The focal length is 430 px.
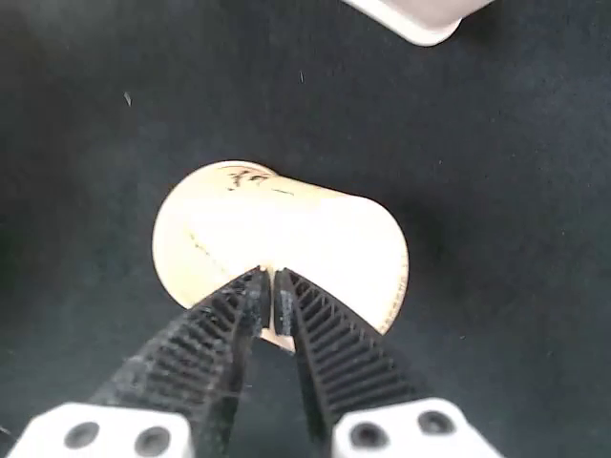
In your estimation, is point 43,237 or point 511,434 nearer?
point 43,237

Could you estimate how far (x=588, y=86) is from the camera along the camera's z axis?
0.794 ft

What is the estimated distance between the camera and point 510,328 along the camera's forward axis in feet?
0.86

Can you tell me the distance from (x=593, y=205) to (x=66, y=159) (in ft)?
0.96

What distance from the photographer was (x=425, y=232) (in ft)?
0.81

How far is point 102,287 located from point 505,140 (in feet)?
0.76

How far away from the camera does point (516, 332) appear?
26.3 centimetres

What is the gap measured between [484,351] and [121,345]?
20.9 centimetres

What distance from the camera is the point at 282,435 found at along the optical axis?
0.837 ft

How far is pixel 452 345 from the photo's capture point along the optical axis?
0.850 feet

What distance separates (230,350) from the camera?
99 millimetres

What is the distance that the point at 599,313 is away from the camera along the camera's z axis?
26.8 cm

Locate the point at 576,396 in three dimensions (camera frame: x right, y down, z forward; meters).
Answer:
(0.175, 0.110, 0.275)

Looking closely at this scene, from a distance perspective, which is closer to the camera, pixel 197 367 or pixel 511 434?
pixel 197 367

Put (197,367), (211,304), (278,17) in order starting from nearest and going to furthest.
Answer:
(197,367) → (211,304) → (278,17)

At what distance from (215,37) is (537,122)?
0.18m

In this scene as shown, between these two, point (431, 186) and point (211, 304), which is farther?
point (431, 186)

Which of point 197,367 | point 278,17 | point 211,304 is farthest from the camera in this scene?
point 278,17

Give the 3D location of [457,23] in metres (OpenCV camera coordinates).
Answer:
(0.081, -0.102, 0.223)

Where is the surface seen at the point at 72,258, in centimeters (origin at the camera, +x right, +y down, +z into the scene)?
(-11.8, 1.8, 22.5)

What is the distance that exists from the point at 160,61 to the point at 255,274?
13.7 cm

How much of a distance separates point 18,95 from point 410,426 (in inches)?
8.93

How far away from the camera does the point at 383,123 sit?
232mm
